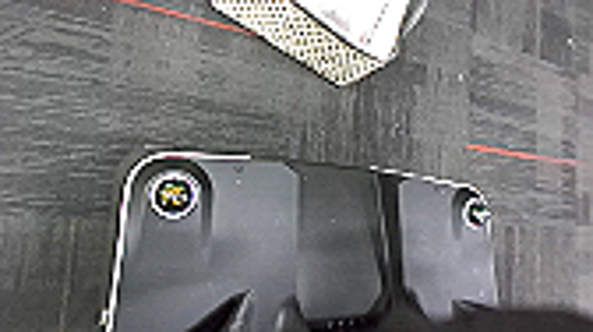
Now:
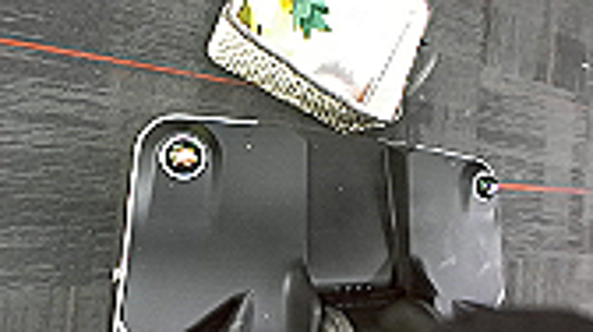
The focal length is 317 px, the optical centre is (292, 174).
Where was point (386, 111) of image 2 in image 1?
[383, 49]
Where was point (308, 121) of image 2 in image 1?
[309, 76]
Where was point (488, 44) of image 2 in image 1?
[477, 13]
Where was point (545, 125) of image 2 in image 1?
[534, 95]
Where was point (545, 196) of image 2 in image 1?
[538, 164]
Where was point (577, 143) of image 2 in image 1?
[566, 114]
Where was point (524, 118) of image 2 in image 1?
[514, 86]
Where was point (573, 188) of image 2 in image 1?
[565, 159]
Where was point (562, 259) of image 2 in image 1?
[558, 228]
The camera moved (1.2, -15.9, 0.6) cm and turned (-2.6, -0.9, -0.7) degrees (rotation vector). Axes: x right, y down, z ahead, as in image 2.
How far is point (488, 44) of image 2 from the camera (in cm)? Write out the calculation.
Same point in image 1: (477, 13)
Lens distortion: small
With the camera's turn undone = (477, 13) rotated by (2.6, 0.9, 0.7) degrees = (491, -5)
Disparity in y = -5 - 44 = -49 px
Pixels from centre = -5 - 174 = -179 px
Depth = (focal length × move down - pixels from centre × move ahead) / disparity = (317 × (-15.9) - (-179) × 0.6) / (-49) = (-5040.3 - (-107.4)) / (-49) = -4932.9 / (-49) = 100.7 cm
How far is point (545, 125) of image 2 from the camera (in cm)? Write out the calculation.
Same point in image 1: (534, 95)
Lens distortion: small
With the camera's turn undone = (534, 95) rotated by (2.6, 0.9, 0.7) degrees = (546, 82)
Disparity in y = 82 - 125 = -43 px
Pixels from centre = 82 - 174 = -92 px
Depth = (focal length × move down - pixels from centre × move ahead) / disparity = (317 × (-15.9) - (-92) × 0.6) / (-43) = (-5040.3 - (-55.2)) / (-43) = -4985.1 / (-43) = 115.9 cm
